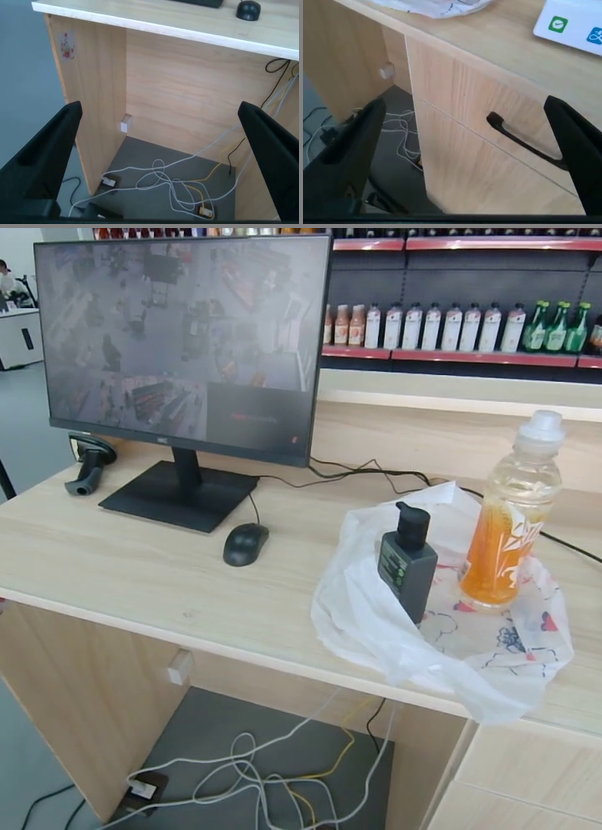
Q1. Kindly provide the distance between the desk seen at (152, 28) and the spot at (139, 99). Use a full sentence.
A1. Measured in 3D, the distance from the desk seen at (152, 28) to the spot at (139, 99) is 0.78 m.

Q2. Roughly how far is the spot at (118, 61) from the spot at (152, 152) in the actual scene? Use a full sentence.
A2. The spot at (118, 61) and the spot at (152, 152) sit about 0.63 m from each other.

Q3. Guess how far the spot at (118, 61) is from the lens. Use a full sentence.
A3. Along the camera's viewing axis, the spot at (118, 61) is 0.93 m out.

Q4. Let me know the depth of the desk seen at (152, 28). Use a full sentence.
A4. The desk seen at (152, 28) appears at a camera distance of 0.38 m.

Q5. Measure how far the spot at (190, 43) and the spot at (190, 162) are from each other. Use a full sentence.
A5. distance from the spot at (190, 43) to the spot at (190, 162) is roughly 0.71 m

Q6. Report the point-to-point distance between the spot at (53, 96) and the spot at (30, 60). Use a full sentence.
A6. In the real scene, the spot at (53, 96) and the spot at (30, 60) are separated by 0.58 m, point to point.

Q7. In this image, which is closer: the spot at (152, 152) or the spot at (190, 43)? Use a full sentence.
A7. Comparing how far the spot at (152, 152) and the spot at (190, 43) are from the camera, the nearer is the spot at (190, 43).

